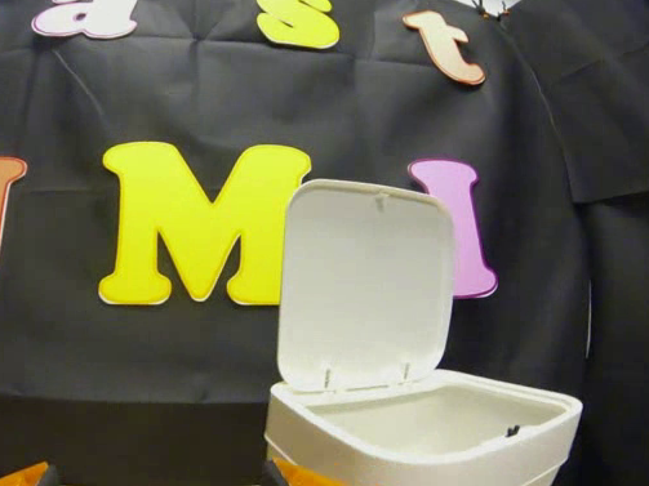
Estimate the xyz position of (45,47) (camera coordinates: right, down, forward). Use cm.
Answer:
(-46.1, -45.2, 56.8)

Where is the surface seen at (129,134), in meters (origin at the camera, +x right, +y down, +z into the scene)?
(-0.297, -0.210, 0.595)

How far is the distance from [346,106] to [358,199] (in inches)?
20.55

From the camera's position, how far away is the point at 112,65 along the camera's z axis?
614 mm

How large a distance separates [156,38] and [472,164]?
689 millimetres

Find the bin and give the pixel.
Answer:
[421,451]

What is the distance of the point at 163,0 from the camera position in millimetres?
704

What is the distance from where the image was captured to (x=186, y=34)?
700 millimetres

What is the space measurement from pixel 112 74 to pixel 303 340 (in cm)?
61.9

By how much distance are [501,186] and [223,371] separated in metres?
0.719

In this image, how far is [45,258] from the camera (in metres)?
0.489

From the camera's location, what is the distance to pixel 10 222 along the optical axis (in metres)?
0.476

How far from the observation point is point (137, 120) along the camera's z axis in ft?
1.991

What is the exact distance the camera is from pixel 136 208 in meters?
0.566

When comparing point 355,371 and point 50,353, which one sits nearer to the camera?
point 355,371

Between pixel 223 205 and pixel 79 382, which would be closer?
pixel 79 382

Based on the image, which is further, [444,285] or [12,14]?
[12,14]

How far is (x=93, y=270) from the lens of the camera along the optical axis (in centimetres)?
51.8
